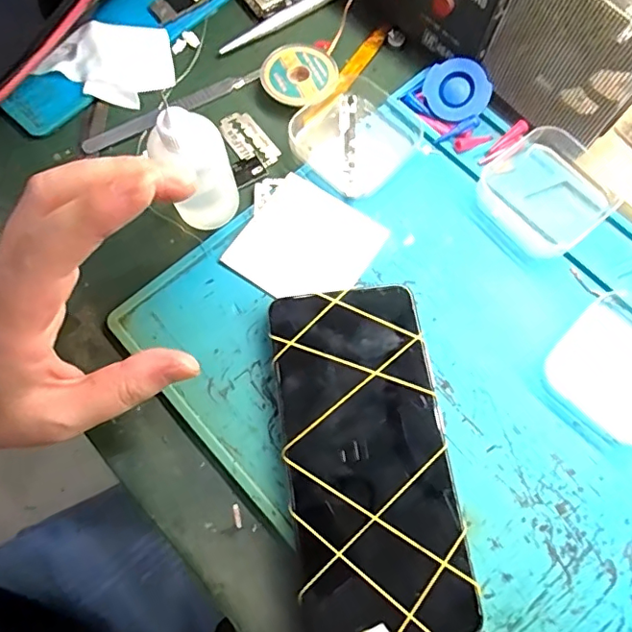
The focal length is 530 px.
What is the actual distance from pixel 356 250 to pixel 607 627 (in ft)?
0.686

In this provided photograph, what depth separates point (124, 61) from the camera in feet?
1.049

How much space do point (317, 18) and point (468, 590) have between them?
1.108ft

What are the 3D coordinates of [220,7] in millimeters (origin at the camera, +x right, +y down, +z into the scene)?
(-62, -201, 347)

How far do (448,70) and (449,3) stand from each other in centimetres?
3.4

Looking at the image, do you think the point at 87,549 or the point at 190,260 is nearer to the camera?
the point at 190,260

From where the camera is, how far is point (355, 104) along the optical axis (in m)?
0.320

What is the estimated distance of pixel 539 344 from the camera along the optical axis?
27.6 cm

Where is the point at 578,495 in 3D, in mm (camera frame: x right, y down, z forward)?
(124, 84, 252)

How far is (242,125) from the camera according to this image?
1.061ft

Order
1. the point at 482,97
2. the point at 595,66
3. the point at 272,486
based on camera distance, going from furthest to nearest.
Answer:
the point at 482,97 → the point at 595,66 → the point at 272,486

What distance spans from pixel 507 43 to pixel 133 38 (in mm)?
220

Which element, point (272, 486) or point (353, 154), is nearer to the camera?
point (272, 486)

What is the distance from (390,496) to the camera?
0.239m

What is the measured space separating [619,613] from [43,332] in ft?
0.876

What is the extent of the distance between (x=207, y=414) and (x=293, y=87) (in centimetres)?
19.4

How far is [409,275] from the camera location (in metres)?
0.287

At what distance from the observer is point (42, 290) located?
18.0 centimetres

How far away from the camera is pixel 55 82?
32.3 centimetres

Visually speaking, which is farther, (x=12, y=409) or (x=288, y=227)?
(x=288, y=227)

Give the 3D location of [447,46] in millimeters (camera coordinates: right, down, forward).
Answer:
(77, -159, 316)

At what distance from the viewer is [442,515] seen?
9.41 inches

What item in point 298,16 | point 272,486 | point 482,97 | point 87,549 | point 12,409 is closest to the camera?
point 12,409
